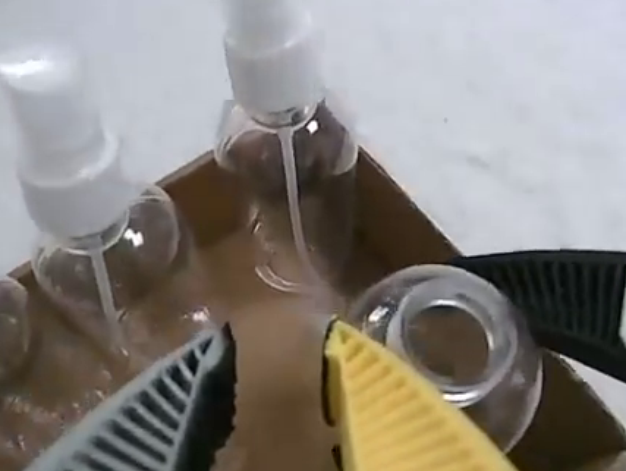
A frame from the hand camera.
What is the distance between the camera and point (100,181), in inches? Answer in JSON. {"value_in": 6.0}
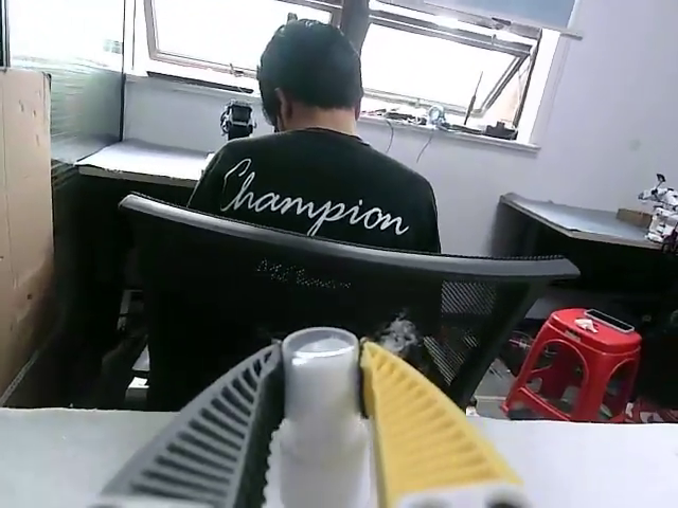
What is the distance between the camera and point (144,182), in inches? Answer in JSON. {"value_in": 54.0}
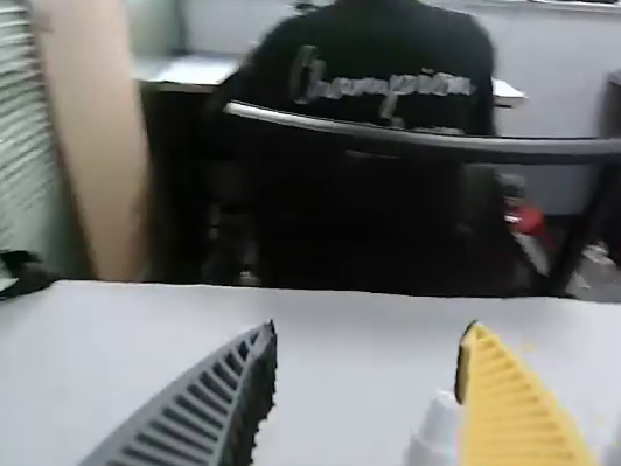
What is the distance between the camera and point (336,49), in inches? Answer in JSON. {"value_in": 32.0}
